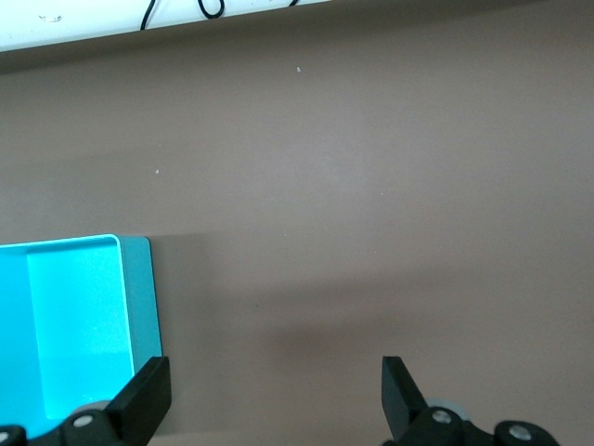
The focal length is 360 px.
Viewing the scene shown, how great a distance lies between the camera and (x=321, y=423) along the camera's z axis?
59.3 centimetres

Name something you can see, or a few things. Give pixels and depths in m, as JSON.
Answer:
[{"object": "cyan bin", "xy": [74, 325], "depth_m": 0.614}]

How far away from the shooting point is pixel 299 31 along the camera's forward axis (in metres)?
0.568

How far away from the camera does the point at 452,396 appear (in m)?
0.574

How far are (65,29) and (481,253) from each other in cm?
77.0

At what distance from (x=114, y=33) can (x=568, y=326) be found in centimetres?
86.8

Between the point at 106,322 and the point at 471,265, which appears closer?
the point at 471,265

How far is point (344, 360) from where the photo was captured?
23.04 inches

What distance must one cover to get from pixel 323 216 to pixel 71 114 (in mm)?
460

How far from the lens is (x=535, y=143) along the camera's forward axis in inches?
21.54

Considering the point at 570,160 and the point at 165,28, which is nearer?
the point at 570,160

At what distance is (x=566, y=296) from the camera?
0.554m

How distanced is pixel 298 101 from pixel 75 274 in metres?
0.475

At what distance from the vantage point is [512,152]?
551 millimetres

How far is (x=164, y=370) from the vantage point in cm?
14.5

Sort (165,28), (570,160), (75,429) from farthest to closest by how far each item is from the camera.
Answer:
1. (165,28)
2. (570,160)
3. (75,429)

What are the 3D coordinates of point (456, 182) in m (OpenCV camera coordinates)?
(0.244, -0.069, 0.559)

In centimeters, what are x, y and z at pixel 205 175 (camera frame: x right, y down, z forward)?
(-15.5, -8.5, 59.0)
